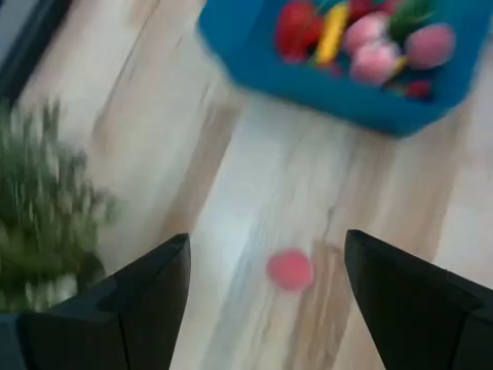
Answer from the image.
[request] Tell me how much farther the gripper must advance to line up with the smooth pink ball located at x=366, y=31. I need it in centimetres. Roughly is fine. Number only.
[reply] 18
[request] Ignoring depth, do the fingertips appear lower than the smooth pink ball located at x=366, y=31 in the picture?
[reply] Yes
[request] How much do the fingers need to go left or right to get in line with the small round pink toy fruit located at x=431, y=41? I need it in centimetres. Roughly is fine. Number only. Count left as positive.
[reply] -14
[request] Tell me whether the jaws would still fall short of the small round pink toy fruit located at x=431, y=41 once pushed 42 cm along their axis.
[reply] No
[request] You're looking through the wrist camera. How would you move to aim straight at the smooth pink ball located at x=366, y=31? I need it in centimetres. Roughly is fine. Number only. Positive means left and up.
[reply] (-9, 8)
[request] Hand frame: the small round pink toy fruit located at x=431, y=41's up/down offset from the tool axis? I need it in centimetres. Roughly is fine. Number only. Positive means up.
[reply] 7
